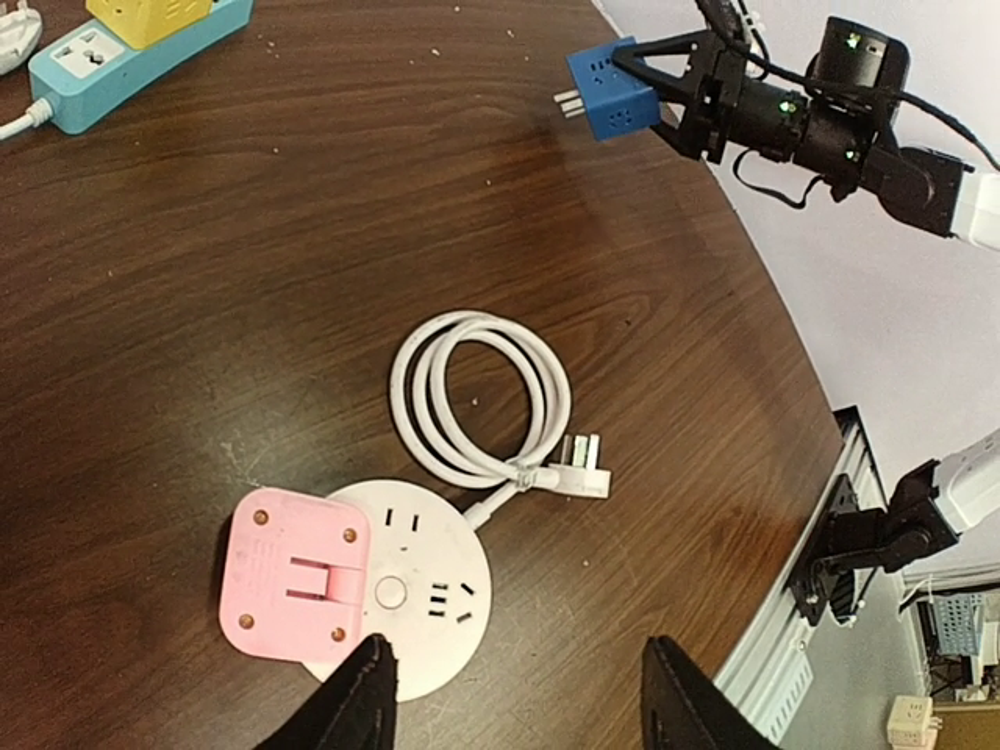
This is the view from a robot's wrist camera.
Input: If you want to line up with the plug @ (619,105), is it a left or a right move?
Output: Right, judging by the image.
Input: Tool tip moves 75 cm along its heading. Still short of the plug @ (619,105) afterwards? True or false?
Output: false
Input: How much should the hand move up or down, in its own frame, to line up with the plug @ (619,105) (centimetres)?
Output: Go 13.8 cm up.
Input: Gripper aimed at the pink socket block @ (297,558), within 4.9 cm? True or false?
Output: false
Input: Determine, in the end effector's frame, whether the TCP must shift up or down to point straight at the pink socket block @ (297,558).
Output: The gripper should go down.
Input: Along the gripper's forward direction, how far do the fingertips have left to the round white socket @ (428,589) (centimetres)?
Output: 10.2 cm along the approach axis.
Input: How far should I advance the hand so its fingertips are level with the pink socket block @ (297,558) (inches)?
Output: The pink socket block @ (297,558): 2.9 in.
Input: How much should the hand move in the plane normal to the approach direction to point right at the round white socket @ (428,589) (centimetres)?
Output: Move 4.0 cm left and 8.5 cm down.
